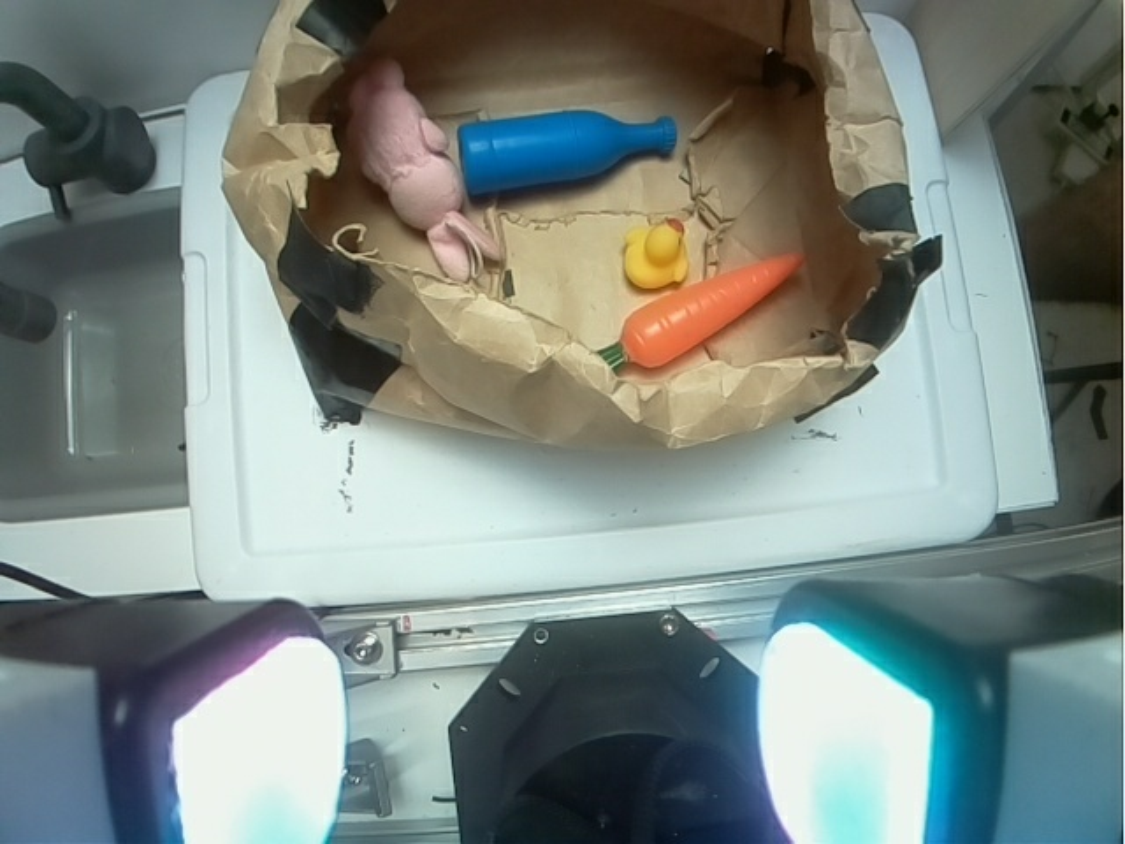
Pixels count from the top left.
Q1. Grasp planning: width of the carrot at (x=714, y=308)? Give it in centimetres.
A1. I'd estimate 2.5 centimetres.

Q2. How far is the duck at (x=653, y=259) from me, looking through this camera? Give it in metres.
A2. It's about 0.284 metres away.

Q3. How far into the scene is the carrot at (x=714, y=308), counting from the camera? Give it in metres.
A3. Depth: 0.279 metres.

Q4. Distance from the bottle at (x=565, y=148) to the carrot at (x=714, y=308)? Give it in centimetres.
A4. The distance is about 10.7 centimetres.

